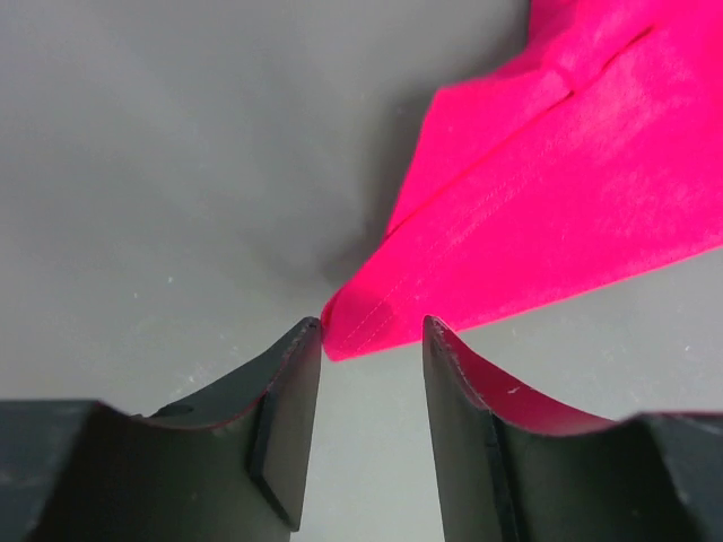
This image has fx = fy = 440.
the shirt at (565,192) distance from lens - 17 cm
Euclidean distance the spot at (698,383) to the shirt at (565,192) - 16 cm
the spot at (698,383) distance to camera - 24 cm
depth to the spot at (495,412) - 7 cm
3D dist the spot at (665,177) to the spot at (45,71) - 23 cm
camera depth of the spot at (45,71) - 15 cm
